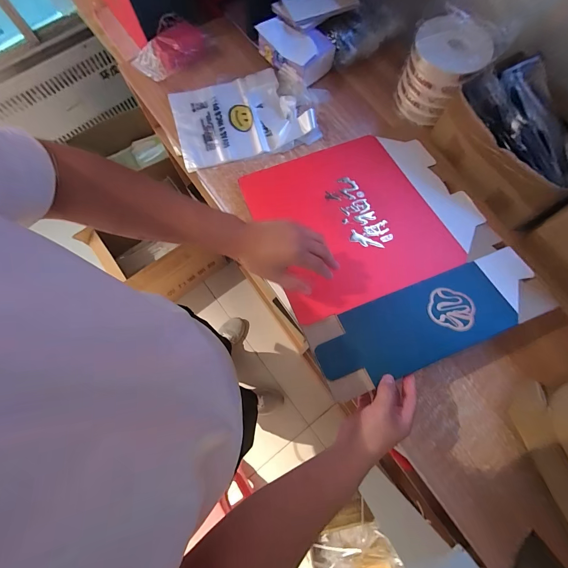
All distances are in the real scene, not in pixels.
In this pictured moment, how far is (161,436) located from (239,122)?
1.996 ft

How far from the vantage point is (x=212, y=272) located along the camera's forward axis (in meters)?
1.33

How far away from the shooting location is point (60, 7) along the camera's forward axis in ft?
3.53

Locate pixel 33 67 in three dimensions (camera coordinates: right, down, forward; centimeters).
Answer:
(-94.9, -81.8, 115.0)

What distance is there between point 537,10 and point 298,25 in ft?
1.35

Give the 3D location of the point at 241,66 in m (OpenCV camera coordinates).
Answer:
(-0.093, -0.484, 0.658)

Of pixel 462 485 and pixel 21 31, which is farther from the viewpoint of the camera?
pixel 21 31

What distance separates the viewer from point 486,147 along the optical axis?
48.8 centimetres

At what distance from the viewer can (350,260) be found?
475 millimetres

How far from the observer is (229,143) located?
0.61 meters

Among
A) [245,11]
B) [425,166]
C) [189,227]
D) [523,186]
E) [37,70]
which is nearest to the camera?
[189,227]

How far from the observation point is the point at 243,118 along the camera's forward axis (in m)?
0.63

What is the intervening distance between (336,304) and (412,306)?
0.12 m

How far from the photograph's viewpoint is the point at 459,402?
1.529 ft

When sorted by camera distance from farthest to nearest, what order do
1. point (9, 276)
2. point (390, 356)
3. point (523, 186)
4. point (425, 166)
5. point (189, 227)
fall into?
point (425, 166) > point (523, 186) > point (390, 356) > point (189, 227) > point (9, 276)

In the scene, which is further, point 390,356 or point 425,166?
point 425,166

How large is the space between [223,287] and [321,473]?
3.647 ft

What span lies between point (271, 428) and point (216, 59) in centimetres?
122.0

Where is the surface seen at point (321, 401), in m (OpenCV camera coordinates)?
(0.162, 0.501, 1.200)

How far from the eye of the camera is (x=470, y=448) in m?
0.45

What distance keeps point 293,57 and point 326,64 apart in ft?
0.30

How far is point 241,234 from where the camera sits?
14.12 inches

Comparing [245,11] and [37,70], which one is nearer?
[245,11]
